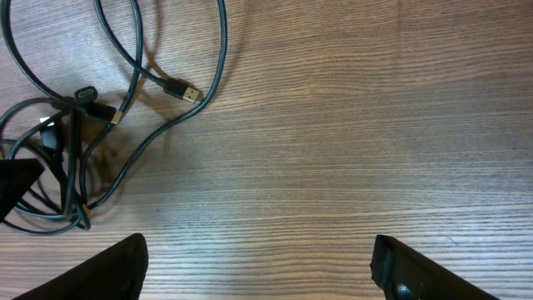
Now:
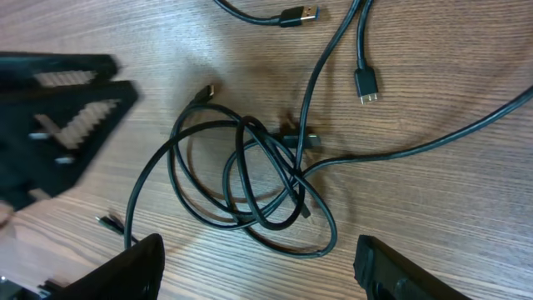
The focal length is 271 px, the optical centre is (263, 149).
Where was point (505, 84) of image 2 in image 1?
[380, 42]
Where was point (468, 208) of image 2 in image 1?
[378, 150]
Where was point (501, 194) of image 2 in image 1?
[398, 132]
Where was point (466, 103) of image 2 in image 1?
[357, 62]
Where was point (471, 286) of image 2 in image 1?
[395, 217]
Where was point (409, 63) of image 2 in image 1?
[307, 35]
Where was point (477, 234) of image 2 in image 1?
[389, 171]
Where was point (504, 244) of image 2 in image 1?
[409, 174]
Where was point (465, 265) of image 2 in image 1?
[387, 200]
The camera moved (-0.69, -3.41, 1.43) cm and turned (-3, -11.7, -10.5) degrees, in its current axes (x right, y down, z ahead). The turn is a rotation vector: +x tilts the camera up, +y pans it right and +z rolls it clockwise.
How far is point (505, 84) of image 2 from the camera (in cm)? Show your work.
Same point in image 1: (380, 42)
Lens distortion: small
With the camera's turn undone = (380, 42) rotated by (3, 11.7, 10.5) degrees = (480, 42)
Disparity in y = 42 - 84 = -42 px
Pixels from centre = 42 - 149 = -107 px
Depth = (focal length × move down - pixels from centre × move ahead) / disparity = (271 × (-3.41) - (-107) × 1.43) / (-42) = (-924.11 - (-153.01)) / (-42) = -771.1 / (-42) = 18.4 cm
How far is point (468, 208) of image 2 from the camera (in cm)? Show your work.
Same point in image 1: (378, 150)
Lens distortion: small
With the camera's turn undone = (378, 150) rotated by (3, 11.7, 10.5) degrees = (449, 164)
Disparity in y = 164 - 208 = -44 px
Pixels from centre = 164 - 149 = 15 px
Depth = (focal length × move down - pixels from centre × move ahead) / disparity = (271 × (-3.41) - 15 × 1.43) / (-44) = (-924.11 - 21.45) / (-44) = -945.56 / (-44) = 21.5 cm
